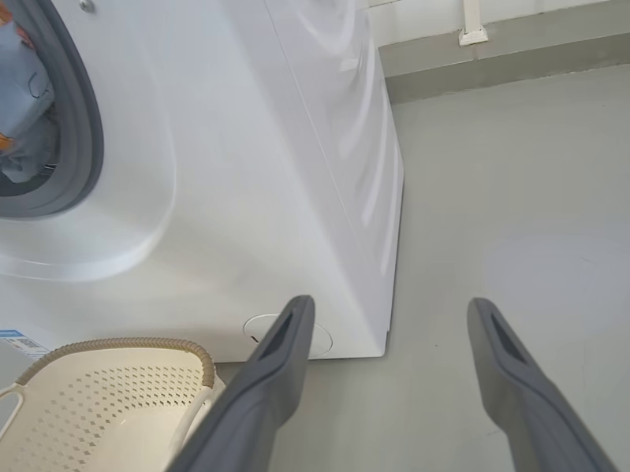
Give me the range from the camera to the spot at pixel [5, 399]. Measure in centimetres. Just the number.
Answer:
50
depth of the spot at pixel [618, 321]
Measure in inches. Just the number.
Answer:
16
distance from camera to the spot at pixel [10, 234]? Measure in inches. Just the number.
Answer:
18
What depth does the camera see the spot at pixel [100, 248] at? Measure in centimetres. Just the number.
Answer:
44
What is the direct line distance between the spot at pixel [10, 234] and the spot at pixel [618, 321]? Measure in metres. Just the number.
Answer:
0.70
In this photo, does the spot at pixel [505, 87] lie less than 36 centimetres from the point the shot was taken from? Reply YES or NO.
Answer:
NO
